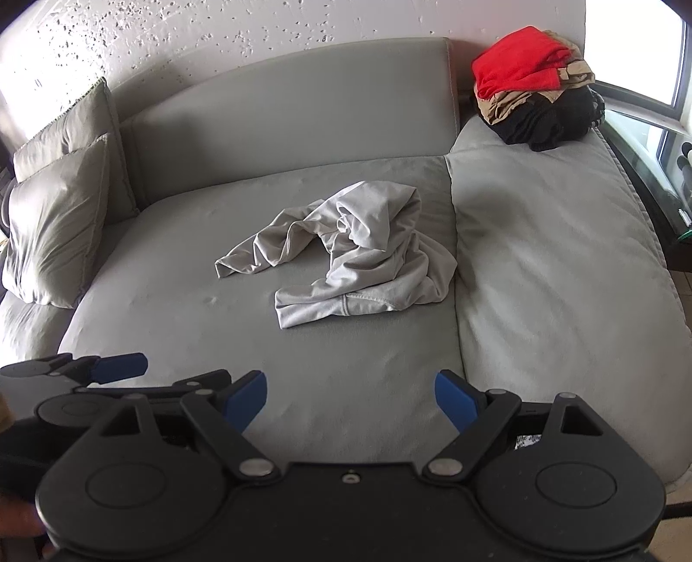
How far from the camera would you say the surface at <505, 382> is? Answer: ~29.2 cm.
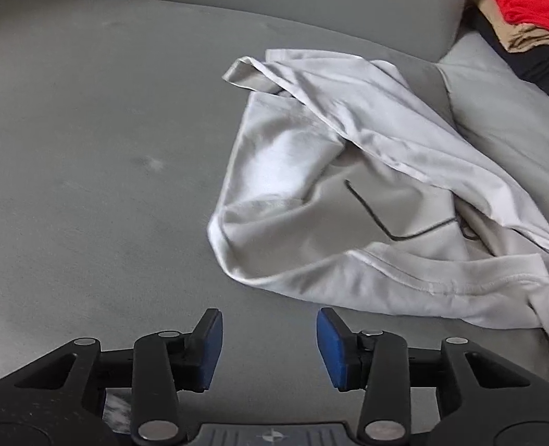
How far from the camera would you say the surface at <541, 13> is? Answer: ~45.0 cm.
